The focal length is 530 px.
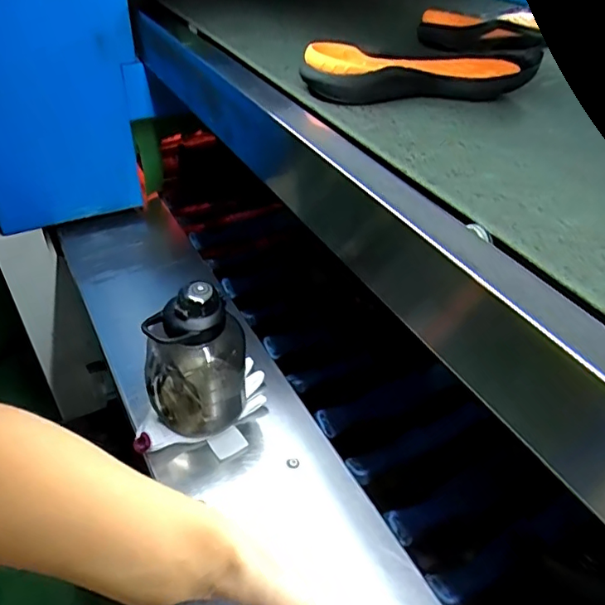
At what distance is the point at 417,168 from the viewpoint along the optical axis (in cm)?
48.8

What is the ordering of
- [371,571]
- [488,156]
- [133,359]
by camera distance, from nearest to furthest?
[488,156]
[371,571]
[133,359]

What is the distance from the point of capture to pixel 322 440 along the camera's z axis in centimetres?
73.7

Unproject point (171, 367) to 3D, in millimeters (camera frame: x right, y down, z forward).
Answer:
(-165, 82, 665)

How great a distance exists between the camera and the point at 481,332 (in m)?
0.741

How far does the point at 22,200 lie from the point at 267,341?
24.27 inches

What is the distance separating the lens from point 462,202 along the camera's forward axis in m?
0.450

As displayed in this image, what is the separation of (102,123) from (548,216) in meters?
0.859

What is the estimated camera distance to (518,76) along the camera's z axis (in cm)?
63.3

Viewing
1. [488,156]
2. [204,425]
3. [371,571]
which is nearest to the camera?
[488,156]

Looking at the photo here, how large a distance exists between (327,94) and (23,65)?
454 mm

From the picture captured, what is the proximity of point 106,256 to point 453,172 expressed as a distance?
739 mm

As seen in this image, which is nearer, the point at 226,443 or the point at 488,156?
the point at 488,156

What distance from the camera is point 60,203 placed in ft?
3.703

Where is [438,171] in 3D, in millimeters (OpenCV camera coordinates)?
(126, -120, 486)

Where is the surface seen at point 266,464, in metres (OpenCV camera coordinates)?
(-0.049, 0.220, 0.715)

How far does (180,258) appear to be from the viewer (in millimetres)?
1018

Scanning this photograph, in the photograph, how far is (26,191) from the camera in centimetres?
107.3

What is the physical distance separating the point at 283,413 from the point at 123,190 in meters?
0.645

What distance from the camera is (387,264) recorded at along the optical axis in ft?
2.364

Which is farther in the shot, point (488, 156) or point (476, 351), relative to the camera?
point (476, 351)

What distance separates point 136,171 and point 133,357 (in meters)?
0.457
